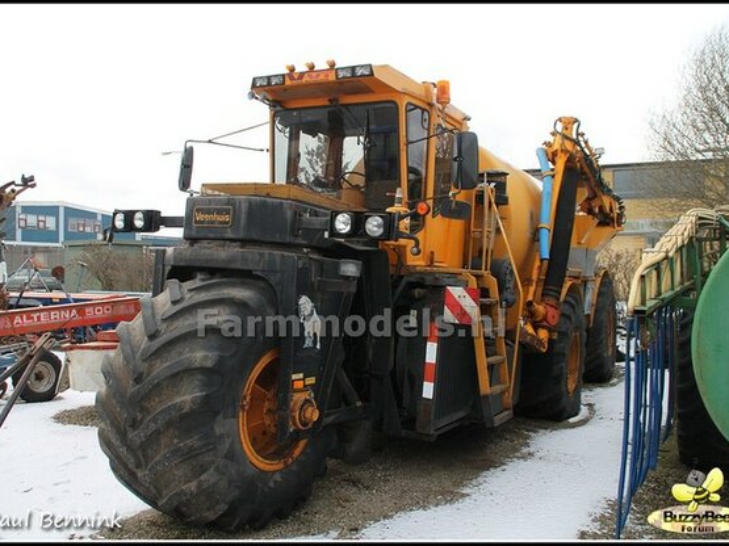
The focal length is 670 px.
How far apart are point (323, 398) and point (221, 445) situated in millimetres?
801

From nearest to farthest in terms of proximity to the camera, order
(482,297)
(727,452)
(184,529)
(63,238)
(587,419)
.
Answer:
(184,529) < (727,452) < (482,297) < (587,419) < (63,238)

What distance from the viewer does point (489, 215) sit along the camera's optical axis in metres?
6.08

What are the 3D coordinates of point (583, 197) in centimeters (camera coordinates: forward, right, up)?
(798, 260, 90)

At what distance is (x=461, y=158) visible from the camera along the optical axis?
4813mm

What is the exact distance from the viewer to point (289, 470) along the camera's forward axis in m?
3.98

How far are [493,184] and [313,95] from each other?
1.97 m

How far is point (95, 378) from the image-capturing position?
21.4 feet

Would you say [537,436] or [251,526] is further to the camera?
[537,436]

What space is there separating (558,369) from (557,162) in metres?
2.15

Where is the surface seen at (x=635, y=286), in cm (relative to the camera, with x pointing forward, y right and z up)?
(415, 167, -8)

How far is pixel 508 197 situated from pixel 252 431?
4.03 metres

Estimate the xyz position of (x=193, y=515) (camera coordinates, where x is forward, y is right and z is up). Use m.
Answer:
(3.56, -0.91, -1.30)

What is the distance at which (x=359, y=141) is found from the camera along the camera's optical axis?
5266 millimetres

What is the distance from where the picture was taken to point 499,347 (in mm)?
5672

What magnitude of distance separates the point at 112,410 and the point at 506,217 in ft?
14.5

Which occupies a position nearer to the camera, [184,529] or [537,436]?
[184,529]

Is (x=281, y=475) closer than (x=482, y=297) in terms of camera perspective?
Yes

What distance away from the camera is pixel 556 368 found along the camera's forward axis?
6.90 metres

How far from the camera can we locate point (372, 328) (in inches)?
185

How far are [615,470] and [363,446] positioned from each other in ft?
6.94

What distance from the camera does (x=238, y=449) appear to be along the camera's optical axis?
3.64 metres

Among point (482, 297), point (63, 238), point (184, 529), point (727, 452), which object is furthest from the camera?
point (63, 238)
